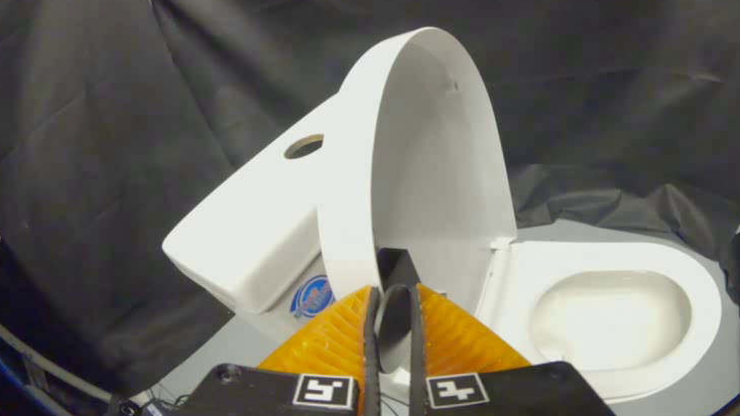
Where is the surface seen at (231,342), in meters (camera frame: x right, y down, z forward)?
(-0.381, 0.438, 0.757)

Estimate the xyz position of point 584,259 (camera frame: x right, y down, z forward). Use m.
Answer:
(0.323, 0.105, 0.416)

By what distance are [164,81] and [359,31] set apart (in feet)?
2.494

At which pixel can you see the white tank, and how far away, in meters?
(253,225), 0.226 meters

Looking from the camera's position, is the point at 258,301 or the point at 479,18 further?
the point at 479,18

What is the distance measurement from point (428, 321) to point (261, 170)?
9.64 inches

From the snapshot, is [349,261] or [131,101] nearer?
[349,261]

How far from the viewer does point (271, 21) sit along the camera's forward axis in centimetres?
85.4

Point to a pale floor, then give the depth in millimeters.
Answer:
(228, 352), 729 millimeters

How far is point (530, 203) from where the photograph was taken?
108.1 centimetres

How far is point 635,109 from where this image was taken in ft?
2.198

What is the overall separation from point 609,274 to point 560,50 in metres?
0.667

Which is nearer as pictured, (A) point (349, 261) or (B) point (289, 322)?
(A) point (349, 261)

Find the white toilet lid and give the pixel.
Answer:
[436,166]

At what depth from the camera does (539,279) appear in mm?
434

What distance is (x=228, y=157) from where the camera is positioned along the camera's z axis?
1.259 m

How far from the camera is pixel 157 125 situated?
970 millimetres

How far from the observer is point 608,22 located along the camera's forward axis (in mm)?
522

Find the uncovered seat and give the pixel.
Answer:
[708,297]

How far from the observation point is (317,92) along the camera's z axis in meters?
1.026

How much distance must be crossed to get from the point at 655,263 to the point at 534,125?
0.653m
